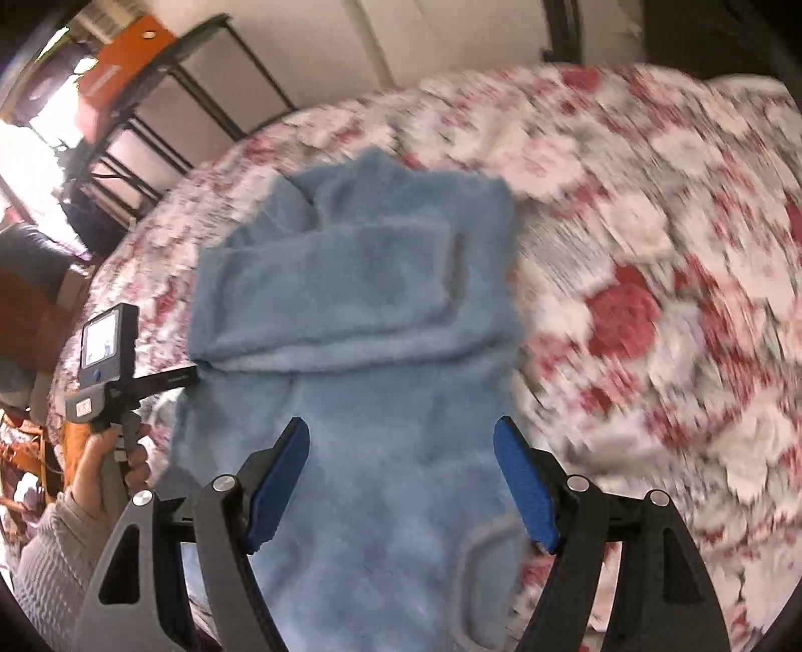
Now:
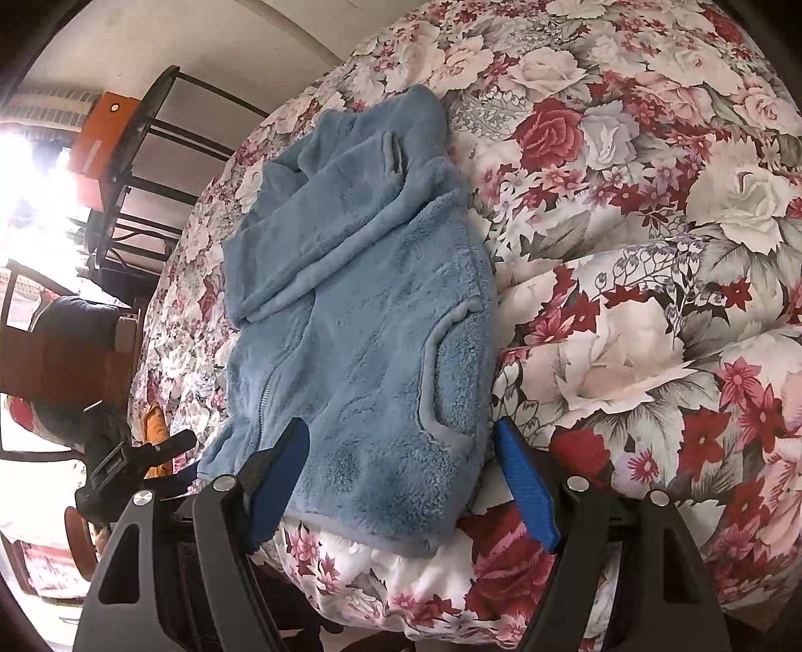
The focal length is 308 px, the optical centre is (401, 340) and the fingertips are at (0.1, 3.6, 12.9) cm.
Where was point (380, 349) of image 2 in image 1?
[387, 512]
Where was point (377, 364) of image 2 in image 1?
[383, 527]
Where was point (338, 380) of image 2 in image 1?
[329, 522]
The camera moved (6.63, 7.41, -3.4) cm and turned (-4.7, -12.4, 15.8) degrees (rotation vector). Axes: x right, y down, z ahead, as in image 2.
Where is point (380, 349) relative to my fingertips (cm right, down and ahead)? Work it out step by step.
Match in image 1: (387, 512)
Lens distortion: too large to triangulate
Estimated depth ≈ 19.8 cm
Right of the camera = (x - centre x) * depth / focal length = (380 - 401) * 19.8 / 308 = -1.4 cm
Down from the camera = (y - centre y) * depth / focal length = (349 - 340) * 19.8 / 308 = 0.6 cm
From the fingertips = (right, down, depth) - fingertips = (-1.4, 0.6, 19.8) - (0.1, 3.6, 12.9) = (-1.5, -3.0, 6.9) cm
Between the fingers? no
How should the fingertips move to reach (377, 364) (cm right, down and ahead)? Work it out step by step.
Match in image 1: (383, 527)
Lens distortion: too large to triangulate
Estimated depth ≈ 19.2 cm
Right of the camera = (x - centre x) * depth / focal length = (377 - 401) * 19.2 / 308 = -1.5 cm
Down from the camera = (y - centre y) * depth / focal length = (364 - 340) * 19.2 / 308 = 1.5 cm
From the fingertips = (right, down, depth) - fingertips = (-1.5, 1.5, 19.2) - (0.1, 3.6, 12.9) = (-1.6, -2.1, 6.3) cm
Between the fingers? no
